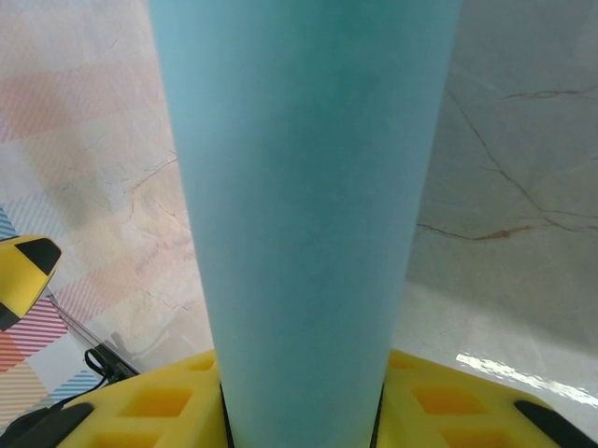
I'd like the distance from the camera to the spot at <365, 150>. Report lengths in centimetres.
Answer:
~4.5cm.
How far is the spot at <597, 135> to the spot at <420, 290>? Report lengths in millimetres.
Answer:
~57mm.
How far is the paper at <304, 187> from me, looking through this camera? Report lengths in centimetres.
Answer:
~4.5cm.
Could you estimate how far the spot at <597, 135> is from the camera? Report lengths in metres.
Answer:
~0.065m.
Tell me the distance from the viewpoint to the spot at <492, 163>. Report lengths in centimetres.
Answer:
~7.9cm.
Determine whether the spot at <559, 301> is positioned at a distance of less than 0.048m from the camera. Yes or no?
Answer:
No.
